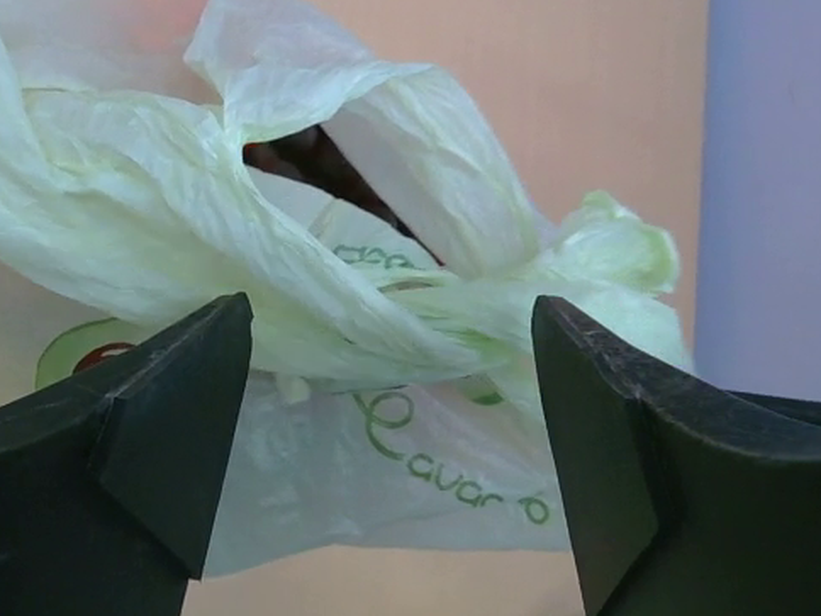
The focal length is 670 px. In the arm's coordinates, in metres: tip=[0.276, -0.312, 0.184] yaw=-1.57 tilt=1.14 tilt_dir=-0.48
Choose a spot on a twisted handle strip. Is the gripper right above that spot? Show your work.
Twisted handle strip: at (360, 308)
Where the gripper would land: (316, 307)
Gap right in the picture ≈ 0.008 m
Gap up in the picture ≈ -0.001 m
Picture right, in the arm's axes = (cos(yaw), sin(yaw)) = (cos(-1.57), sin(-1.57)) = (0.001, -1.000)
Picture up, in the arm's axes = (-sin(yaw), cos(yaw)) = (1.000, 0.001)
Move = gap right * picture right + gap up * picture up = 0.008 * (0.001, -1.000) + (-0.001) * (1.000, 0.001) = (-0.001, -0.008) m
Goal = tip + move = (0.276, -0.312) + (-0.001, -0.008) = (0.275, -0.320) m
Length of the move = sqrt((-0.001)^2 + (-0.008)^2) = 0.008 m
Lined up (within 0.02 m)? 0.008 < 0.02, so yes
